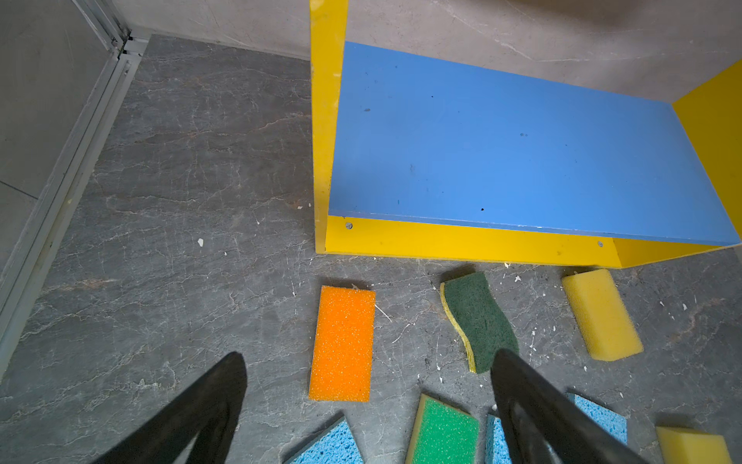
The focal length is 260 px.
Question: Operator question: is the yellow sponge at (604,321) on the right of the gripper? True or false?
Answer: true

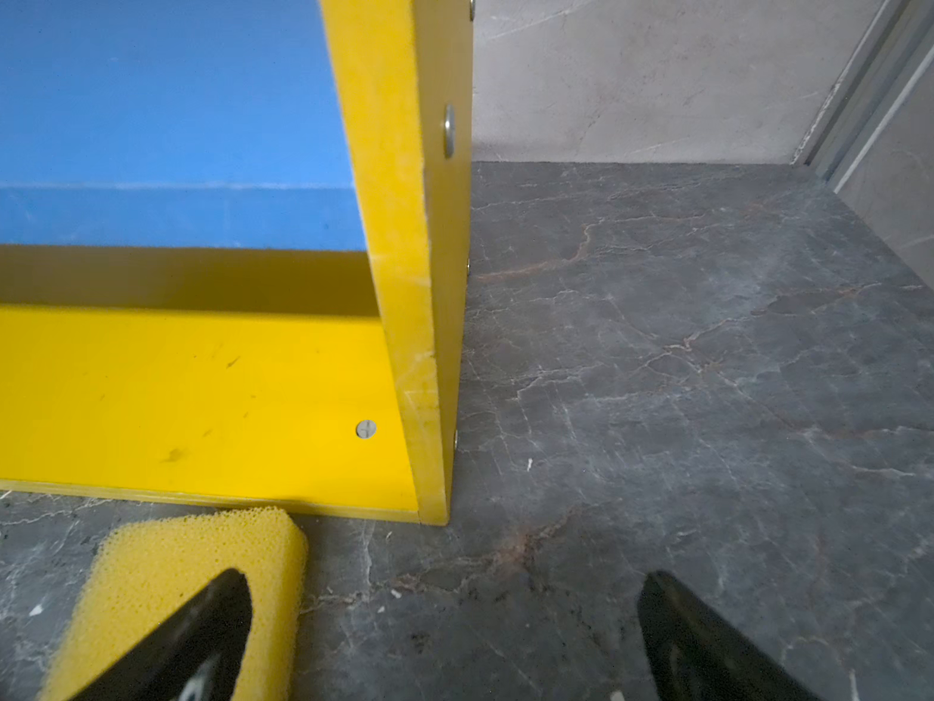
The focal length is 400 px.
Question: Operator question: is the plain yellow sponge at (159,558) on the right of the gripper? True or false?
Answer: false

